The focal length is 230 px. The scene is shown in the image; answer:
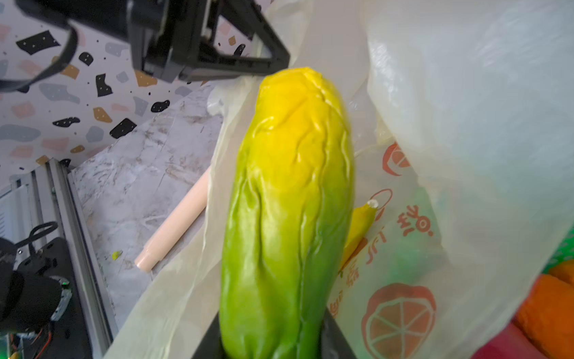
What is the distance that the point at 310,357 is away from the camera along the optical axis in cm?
6.6

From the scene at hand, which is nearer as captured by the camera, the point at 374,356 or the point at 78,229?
the point at 374,356

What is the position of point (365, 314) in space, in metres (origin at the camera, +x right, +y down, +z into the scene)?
(0.059, 0.096, 0.178)

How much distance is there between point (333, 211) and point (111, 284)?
1.269 feet

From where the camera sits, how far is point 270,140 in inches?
2.68

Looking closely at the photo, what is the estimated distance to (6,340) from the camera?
279 mm

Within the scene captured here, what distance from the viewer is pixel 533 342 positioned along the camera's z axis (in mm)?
183

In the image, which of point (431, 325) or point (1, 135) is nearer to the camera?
point (431, 325)

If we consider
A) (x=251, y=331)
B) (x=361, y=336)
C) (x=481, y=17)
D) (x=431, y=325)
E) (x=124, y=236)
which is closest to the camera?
(x=251, y=331)

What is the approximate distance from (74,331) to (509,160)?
446 mm

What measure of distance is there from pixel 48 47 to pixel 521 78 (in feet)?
2.028

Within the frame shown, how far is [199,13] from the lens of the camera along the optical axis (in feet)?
0.389

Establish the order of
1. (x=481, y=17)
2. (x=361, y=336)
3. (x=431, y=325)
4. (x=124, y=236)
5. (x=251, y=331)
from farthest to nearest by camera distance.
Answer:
(x=124, y=236) → (x=361, y=336) → (x=431, y=325) → (x=481, y=17) → (x=251, y=331)

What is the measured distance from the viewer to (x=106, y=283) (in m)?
0.315

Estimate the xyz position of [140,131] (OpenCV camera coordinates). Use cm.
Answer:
(-31.9, -9.8, 48.0)

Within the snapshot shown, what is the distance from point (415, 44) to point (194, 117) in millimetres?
454

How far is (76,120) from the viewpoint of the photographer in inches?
18.26

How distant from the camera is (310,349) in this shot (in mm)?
66

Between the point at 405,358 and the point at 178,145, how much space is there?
1.467 feet

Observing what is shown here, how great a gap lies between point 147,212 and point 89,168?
0.199 metres

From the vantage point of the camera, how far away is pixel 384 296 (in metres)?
0.178

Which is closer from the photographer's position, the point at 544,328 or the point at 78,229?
the point at 544,328

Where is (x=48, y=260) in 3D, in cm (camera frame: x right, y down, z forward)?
(-36.6, 11.6, 32.7)
